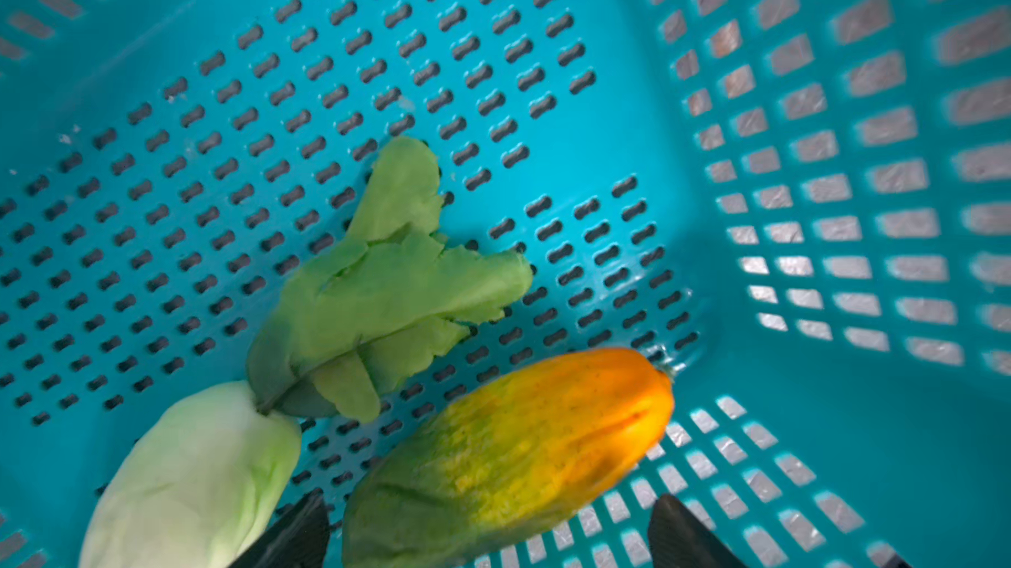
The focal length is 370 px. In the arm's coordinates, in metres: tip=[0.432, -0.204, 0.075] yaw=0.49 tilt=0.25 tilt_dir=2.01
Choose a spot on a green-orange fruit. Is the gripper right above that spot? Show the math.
Green-orange fruit: pixel (512, 457)
Going straight down, the gripper lands at: (482, 457)
Error right in the image ≈ 0.009 m
Error up in the image ≈ 0.001 m
Image right, in the arm's axes = (cos(yaw), sin(yaw)) = (cos(0.49), sin(0.49)) = (0.882, 0.471)
Image up, in the arm's axes = (-sin(yaw), cos(yaw)) = (-0.471, 0.882)
Move = error right × image right + error up × image up = 0.009 × (0.882, 0.471) + 0.001 × (-0.471, 0.882) = (0.007, 0.005) m
Target = tip + move = (0.432, -0.204) + (0.007, 0.005) = (0.439, -0.199) m
Length of the move = √(0.007² + 0.005²) = 0.009 m
Lined up (within 0.02 m)? 0.009 < 0.02, so yes
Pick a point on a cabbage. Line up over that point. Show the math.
Cabbage: pixel (190, 504)
Going straight down, the gripper lands at: (482, 457)
Error right in the image ≈ -0.095 m
Error up in the image ≈ -0.014 m
Image right, in the arm's axes = (cos(yaw), sin(yaw)) = (cos(0.49), sin(0.49)) = (0.882, 0.471)
Image up, in the arm's axes = (-sin(yaw), cos(yaw)) = (-0.471, 0.882)
Move = error right × image right + error up × image up = -0.095 × (0.882, 0.471) + (-0.014) × (-0.471, 0.882) = (-0.077, -0.057) m
Target = tip + move = (0.432, -0.204) + (-0.077, -0.057) = (0.355, -0.261) m
Length of the move = √((-0.077)² + (-0.057)²) = 0.096 m
Lined up already (within 0.02 m)? 0.096 ≥ 0.02, so no
